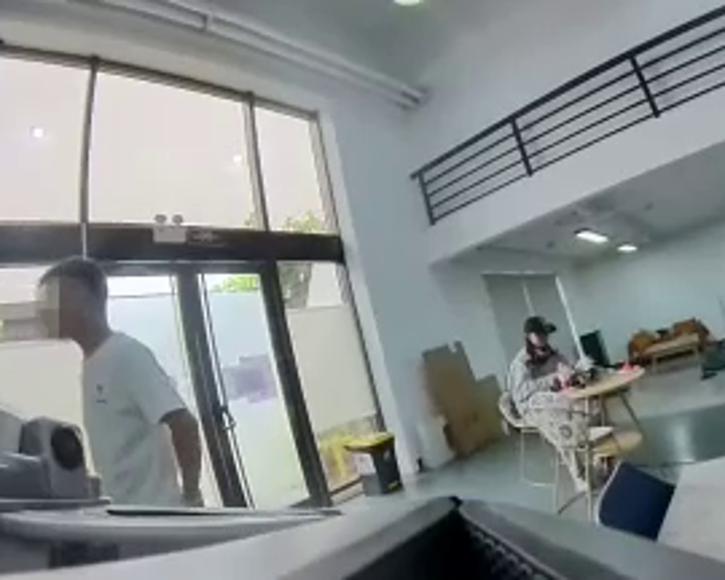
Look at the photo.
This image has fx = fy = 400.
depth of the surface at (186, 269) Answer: 3514 millimeters
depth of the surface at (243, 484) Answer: 3221 millimeters
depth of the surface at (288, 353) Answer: 3797 millimeters
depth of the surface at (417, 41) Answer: 4776 millimeters
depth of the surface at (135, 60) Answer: 3506 millimeters
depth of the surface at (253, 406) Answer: 3511 millimeters
